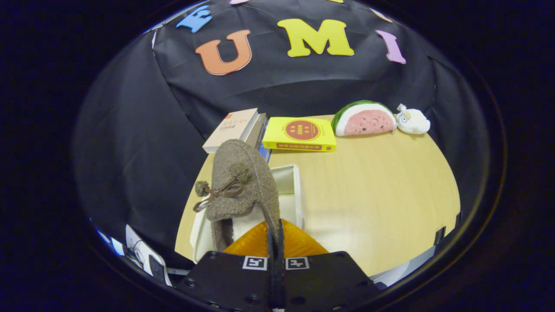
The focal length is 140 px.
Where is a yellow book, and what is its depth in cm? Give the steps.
Position in the image: (293, 133)
Endpoints: (265, 132), (334, 135)
Span in the image = √((334 - 265)² + (135 - 132)²) = 69 px
Physical span ≈ 26.1 cm
Distance = focal length · physical span / span in the image = 140 · 26.1 / 69 = 53.0 cm
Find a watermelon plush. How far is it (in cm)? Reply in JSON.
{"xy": [365, 117], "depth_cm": 44.8}
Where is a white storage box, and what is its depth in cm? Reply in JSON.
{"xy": [286, 173], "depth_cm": 28.4}
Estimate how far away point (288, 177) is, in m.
0.293
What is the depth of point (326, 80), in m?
0.619
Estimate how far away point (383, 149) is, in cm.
44.2
